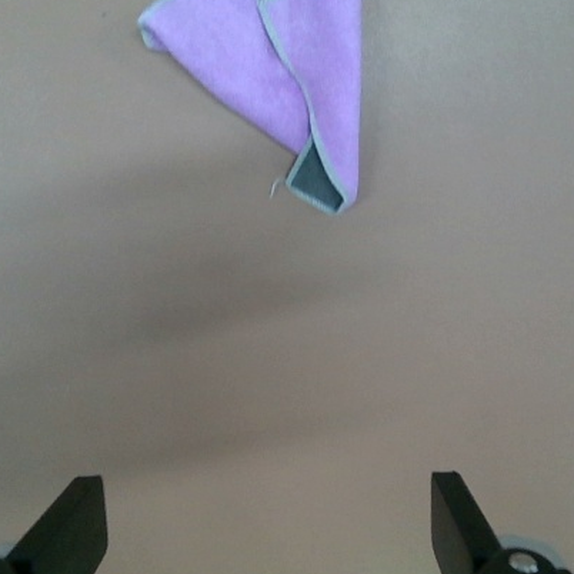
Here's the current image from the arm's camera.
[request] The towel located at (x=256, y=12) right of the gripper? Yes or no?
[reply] no
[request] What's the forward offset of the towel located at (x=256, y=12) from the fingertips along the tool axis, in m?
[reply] 0.29
